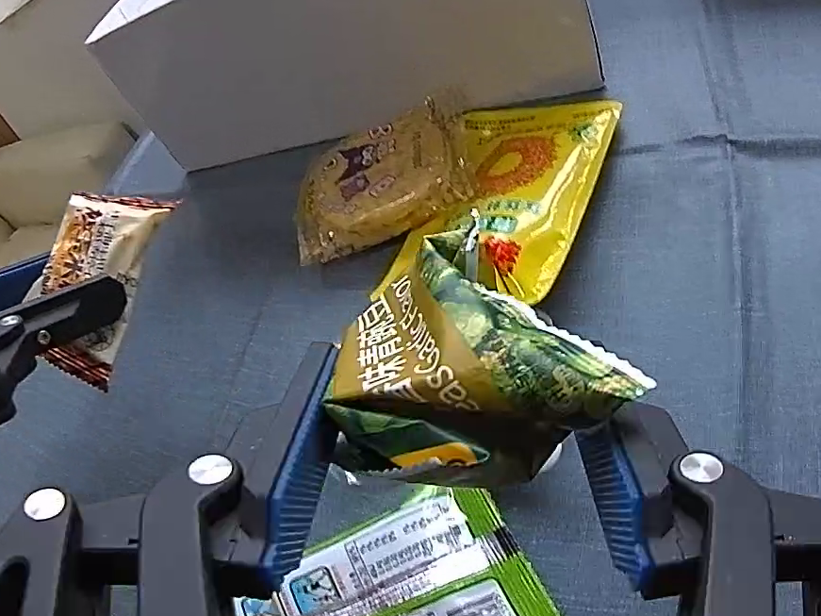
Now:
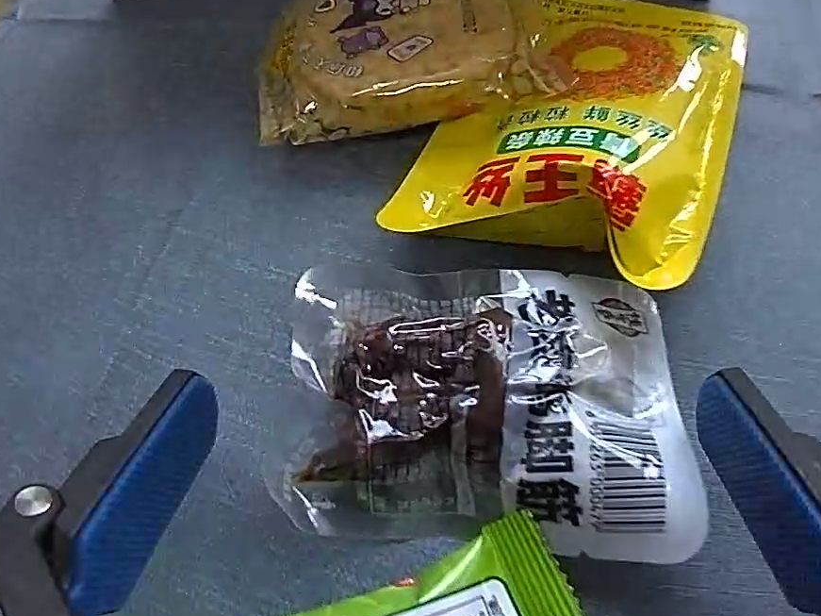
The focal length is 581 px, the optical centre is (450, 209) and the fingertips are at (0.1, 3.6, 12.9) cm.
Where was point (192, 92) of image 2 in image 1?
[254, 238]
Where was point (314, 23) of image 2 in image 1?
[324, 178]
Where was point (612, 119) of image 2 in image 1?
[501, 207]
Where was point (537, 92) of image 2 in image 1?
[457, 200]
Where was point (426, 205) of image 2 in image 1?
[400, 285]
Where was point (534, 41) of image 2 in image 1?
[462, 162]
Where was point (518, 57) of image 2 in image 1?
[445, 179]
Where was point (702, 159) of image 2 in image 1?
[568, 219]
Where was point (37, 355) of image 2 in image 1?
[169, 419]
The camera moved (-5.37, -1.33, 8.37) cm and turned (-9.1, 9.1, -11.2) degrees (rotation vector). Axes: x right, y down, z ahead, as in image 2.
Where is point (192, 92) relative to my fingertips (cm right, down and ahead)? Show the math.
Match in image 1: (254, 238)
Lens distortion: too large to triangulate
Estimated depth ≈ 19.7 cm
Right of the camera ≈ -9.6 cm
Down from the camera ≈ -4.3 cm
From the fingertips = (right, down, depth) − fingertips = (-9.6, -4.3, 19.7) − (0.1, 3.6, 12.9) = (-9.7, -7.9, 6.8) cm
Is that point where the fingertips would close? no
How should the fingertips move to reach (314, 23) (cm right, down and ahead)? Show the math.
Match in image 1: (324, 178)
Lens distortion: small
With the camera's turn undone = (324, 178) rotated by (9.1, -9.1, 11.2) degrees = (238, 45)
Disparity in x = 238 − 314 = -76 px
Pixels from centre = 238 − 450 = -212 px
Depth = (focal length × move right − pixels from centre × move ahead) ÷ disparity = (581 × (-5.37) − (-212) × 8.37) ÷ (-76) = (-3119.97 − (-1774.44)) ÷ (-76) = -1345.53 ÷ (-76) = 17.7 cm
Right of the camera ≈ -4.4 cm
Down from the camera ≈ -6.1 cm
From the fingertips = (right, down, depth) − fingertips = (-4.4, -6.1, 17.7) − (0.1, 3.6, 12.9) = (-4.5, -9.7, 4.8) cm
Is that point where the fingertips would close? no
